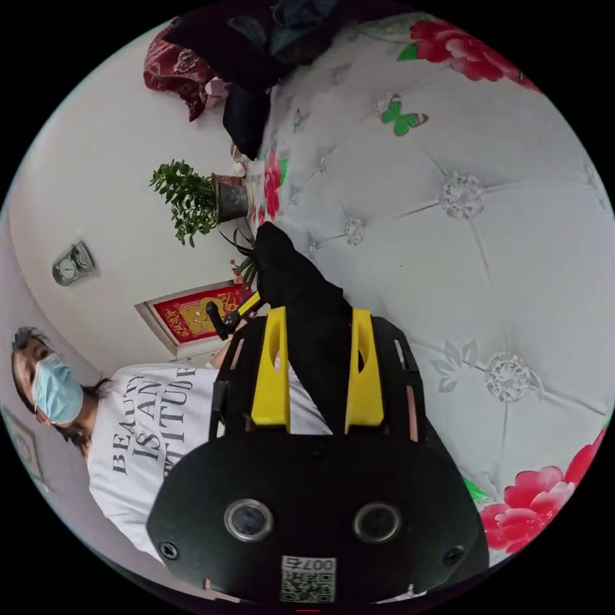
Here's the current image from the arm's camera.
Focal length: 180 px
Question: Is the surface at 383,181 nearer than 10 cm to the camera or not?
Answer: No

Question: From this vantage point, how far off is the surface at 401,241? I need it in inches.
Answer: I'd say 5.5 in.

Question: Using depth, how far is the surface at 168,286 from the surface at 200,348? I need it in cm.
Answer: Around 112.4 cm.

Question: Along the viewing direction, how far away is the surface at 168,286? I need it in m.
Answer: 1.296 m.

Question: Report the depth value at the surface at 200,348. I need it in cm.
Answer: Around 213.9 cm.

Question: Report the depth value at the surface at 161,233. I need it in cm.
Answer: Estimated at 96.5 cm.

